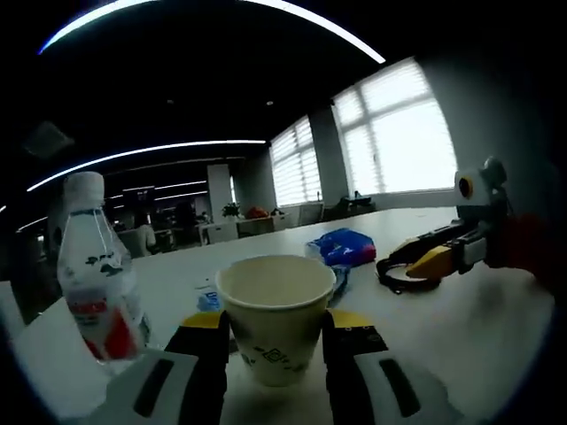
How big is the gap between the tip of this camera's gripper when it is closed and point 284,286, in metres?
0.010

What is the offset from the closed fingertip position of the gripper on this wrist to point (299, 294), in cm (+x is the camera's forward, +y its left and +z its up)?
(0.1, -1.5, 0.1)

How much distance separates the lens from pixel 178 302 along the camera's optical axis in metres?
0.276

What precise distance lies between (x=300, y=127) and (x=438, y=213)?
328.2 cm

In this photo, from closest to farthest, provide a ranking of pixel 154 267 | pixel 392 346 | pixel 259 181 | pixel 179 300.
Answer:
pixel 392 346 → pixel 179 300 → pixel 154 267 → pixel 259 181

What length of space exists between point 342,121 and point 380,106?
745mm

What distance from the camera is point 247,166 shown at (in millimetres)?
5578

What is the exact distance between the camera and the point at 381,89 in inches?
72.16

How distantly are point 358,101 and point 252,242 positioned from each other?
2699 millimetres

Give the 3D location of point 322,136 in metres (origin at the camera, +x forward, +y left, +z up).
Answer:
(2.938, -0.715, 1.493)

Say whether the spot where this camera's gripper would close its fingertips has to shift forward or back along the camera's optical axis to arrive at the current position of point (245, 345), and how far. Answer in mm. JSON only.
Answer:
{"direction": "back", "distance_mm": 31}

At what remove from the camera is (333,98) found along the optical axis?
8.508ft

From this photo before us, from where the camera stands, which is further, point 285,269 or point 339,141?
point 339,141

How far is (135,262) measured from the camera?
0.592 metres

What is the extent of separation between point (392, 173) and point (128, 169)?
17.726 feet

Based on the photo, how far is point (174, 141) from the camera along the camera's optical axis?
3181 mm

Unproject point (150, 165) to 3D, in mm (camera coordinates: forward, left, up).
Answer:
(3640, 3223, 1438)

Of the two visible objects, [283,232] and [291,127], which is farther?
[291,127]

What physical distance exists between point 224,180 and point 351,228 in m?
4.987

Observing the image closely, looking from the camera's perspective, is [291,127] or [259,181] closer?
[291,127]

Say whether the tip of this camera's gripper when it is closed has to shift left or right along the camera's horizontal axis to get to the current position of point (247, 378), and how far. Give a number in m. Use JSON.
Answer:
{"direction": "left", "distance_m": 0.027}

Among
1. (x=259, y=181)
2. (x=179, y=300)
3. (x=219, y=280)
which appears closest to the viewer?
(x=219, y=280)

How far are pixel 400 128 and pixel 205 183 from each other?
488.0cm

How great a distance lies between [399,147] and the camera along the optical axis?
1908mm

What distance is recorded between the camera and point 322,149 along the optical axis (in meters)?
3.009

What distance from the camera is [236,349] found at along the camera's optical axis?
0.532 feet

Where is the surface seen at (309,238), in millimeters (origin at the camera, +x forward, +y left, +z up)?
(763, -116, -61)
